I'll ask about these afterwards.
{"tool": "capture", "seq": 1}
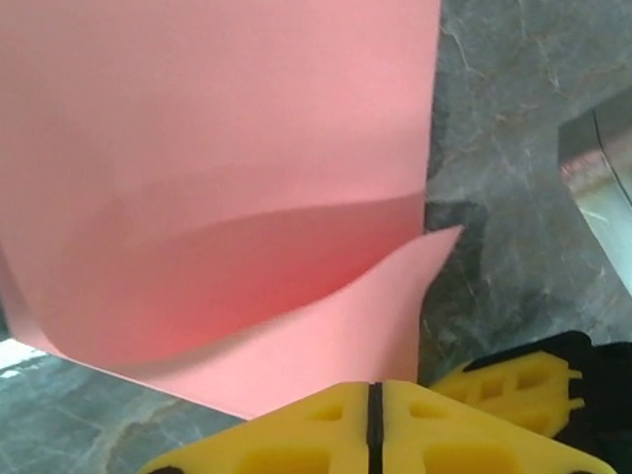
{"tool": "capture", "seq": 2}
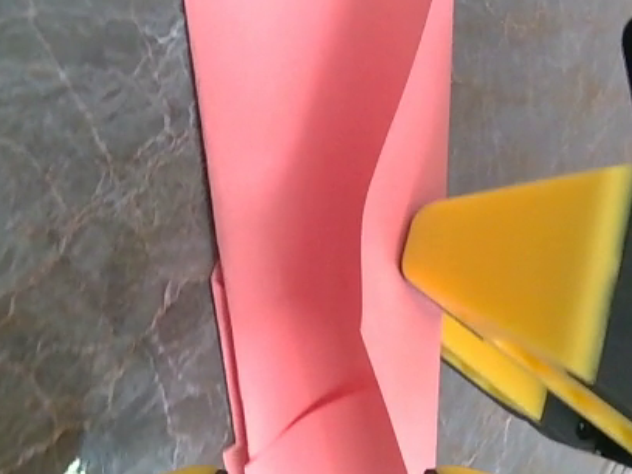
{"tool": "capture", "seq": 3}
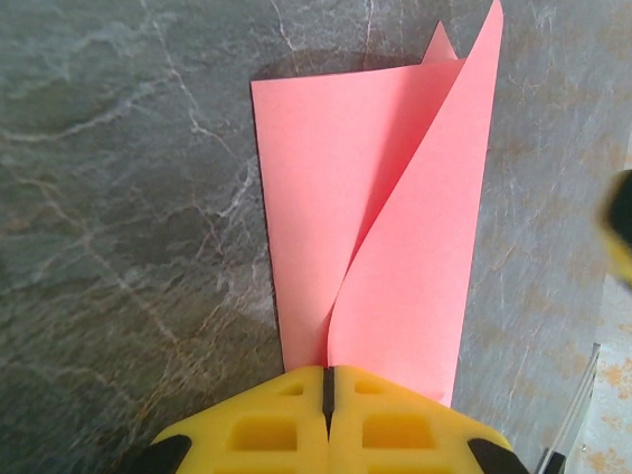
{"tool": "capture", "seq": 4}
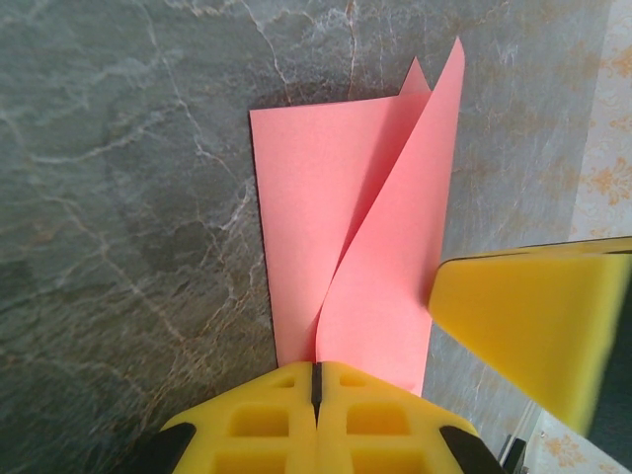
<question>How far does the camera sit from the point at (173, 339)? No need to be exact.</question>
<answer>approximately 7 cm</answer>
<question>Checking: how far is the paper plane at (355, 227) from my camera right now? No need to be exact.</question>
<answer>approximately 10 cm</answer>
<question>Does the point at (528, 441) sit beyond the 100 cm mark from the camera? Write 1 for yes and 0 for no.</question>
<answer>0</answer>
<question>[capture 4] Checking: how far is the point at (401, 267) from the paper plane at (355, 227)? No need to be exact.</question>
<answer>approximately 2 cm</answer>
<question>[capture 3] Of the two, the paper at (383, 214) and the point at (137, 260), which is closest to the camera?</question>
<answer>the point at (137, 260)</answer>
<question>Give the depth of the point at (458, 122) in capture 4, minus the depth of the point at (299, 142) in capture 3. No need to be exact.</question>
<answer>7 cm</answer>
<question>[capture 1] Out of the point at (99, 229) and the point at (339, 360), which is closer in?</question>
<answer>the point at (99, 229)</answer>
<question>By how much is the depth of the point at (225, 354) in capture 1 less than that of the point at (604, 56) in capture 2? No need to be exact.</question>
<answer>19 cm</answer>
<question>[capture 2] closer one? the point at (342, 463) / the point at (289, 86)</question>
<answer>the point at (289, 86)</answer>
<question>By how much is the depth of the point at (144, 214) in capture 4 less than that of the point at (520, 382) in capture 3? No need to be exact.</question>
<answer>20 cm</answer>
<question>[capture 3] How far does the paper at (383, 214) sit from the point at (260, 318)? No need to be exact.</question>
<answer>approximately 4 cm</answer>
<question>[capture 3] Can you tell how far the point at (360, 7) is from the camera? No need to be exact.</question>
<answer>approximately 9 cm</answer>
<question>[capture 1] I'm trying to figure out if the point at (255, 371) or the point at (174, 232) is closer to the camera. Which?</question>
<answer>the point at (174, 232)</answer>
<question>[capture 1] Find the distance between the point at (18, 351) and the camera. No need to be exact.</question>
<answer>approximately 11 cm</answer>
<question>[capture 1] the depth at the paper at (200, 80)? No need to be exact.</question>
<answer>approximately 11 cm</answer>
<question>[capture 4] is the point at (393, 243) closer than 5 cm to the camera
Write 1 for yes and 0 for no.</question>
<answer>0</answer>
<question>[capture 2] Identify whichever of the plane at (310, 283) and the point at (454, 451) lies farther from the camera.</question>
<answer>the point at (454, 451)</answer>
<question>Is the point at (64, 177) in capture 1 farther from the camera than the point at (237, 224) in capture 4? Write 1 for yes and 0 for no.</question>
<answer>1</answer>
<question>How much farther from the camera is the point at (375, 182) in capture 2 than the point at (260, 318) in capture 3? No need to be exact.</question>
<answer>4 cm</answer>
